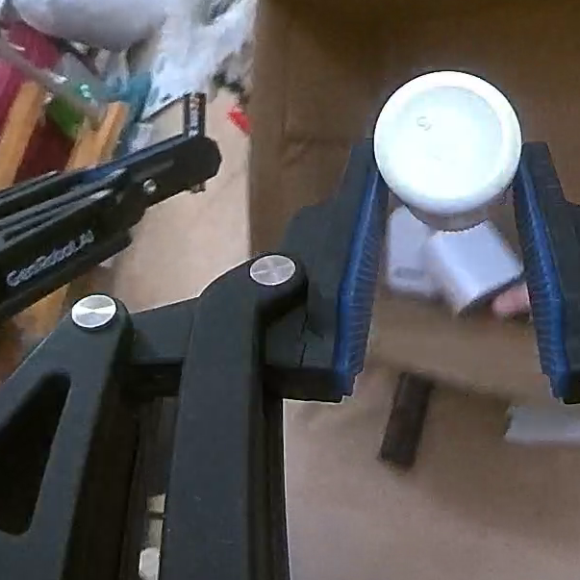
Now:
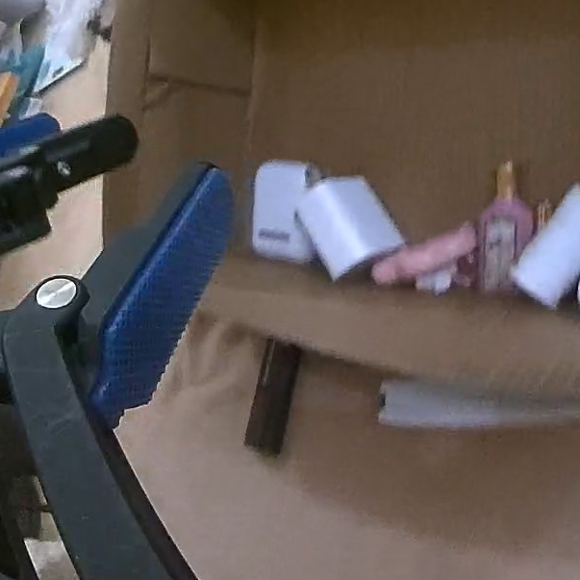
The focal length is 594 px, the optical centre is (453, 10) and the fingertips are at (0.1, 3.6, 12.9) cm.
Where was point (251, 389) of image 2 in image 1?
[385, 411]
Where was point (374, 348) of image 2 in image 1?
[493, 375]
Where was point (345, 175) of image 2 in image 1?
[471, 216]
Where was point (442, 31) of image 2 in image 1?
[556, 83]
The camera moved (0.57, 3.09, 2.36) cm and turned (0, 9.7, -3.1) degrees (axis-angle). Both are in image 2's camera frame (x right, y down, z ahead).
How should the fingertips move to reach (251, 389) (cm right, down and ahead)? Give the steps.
In image 1: (385, 411)
Lens distortion: too large to triangulate
Depth ≈ 25.3 cm
Right of the camera ≈ -10.6 cm
Down from the camera ≈ 19.9 cm
Offset = (right, down, depth) - fingertips = (-10.6, 19.9, 25.3) - (0.1, 3.6, 12.9) = (-10.7, 16.3, 12.4) cm
Is that point where the fingertips would close? no
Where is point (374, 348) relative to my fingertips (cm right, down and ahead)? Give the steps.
In image 1: (493, 375)
Lens distortion: too large to triangulate
Depth ≈ 17.8 cm
Right of the camera ≈ -2.7 cm
Down from the camera ≈ 11.6 cm
Offset = (right, down, depth) - fingertips = (-2.7, 11.6, 17.8) - (0.1, 3.6, 12.9) = (-2.8, 8.0, 4.9) cm
Is that point where the fingertips would close? no
